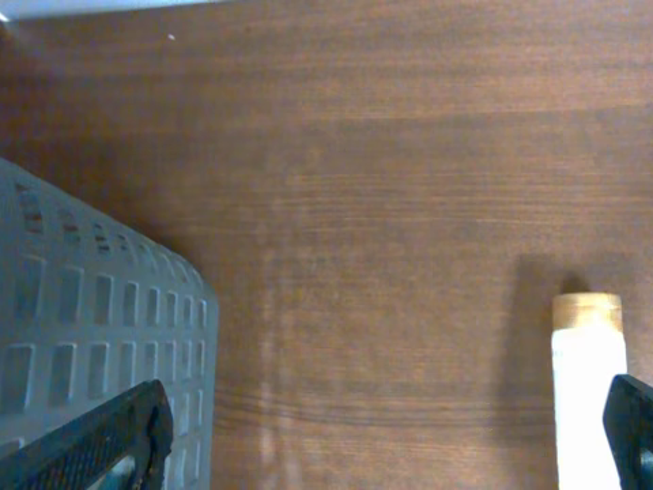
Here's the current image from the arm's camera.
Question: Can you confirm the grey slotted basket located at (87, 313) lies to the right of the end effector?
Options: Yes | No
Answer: No

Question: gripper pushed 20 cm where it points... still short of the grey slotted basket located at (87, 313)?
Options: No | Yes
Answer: No

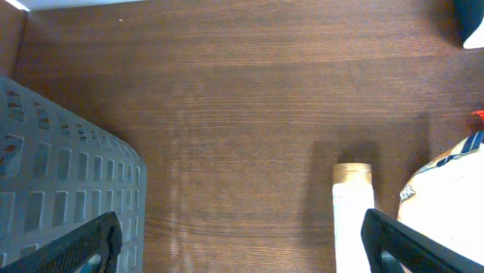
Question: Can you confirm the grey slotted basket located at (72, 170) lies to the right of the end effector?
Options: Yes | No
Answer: No

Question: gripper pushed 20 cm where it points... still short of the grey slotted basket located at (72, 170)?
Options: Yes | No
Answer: No

